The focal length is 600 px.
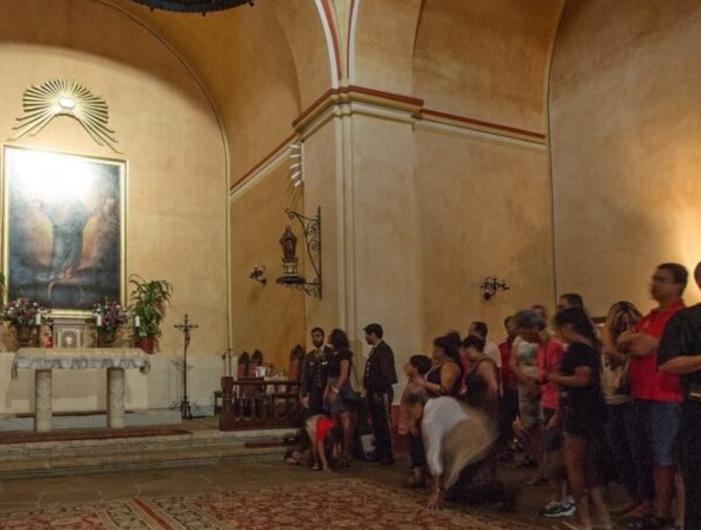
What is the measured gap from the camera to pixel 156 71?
12.5 m

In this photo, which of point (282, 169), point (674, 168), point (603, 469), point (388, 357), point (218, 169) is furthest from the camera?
point (218, 169)

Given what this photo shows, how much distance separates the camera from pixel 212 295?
1219cm

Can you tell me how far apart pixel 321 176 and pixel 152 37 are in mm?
5966

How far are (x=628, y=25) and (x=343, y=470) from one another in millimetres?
7784

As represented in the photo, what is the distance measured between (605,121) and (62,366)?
8.79m

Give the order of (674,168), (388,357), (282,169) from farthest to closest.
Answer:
1. (282,169)
2. (674,168)
3. (388,357)

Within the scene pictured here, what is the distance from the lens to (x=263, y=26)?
10640mm

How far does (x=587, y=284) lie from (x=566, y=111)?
294cm

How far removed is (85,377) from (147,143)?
15.9 ft

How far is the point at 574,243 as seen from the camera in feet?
33.7

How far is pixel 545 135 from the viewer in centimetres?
1107

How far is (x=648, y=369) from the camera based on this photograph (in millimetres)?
4388

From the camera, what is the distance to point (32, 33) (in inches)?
446

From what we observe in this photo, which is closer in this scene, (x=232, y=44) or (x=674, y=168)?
(x=674, y=168)

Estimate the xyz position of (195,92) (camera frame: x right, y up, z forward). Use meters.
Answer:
(-3.30, 3.58, 12.91)

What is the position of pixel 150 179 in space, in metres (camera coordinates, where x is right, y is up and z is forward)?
(-4.02, 1.70, 11.96)

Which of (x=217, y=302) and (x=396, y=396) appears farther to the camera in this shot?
(x=217, y=302)

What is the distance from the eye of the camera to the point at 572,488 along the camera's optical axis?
420 cm

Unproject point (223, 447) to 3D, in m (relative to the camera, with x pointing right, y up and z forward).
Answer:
(-1.63, -2.34, 7.33)

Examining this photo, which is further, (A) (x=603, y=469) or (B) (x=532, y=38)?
(B) (x=532, y=38)

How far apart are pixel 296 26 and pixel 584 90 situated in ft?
15.4

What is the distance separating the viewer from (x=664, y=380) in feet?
14.0
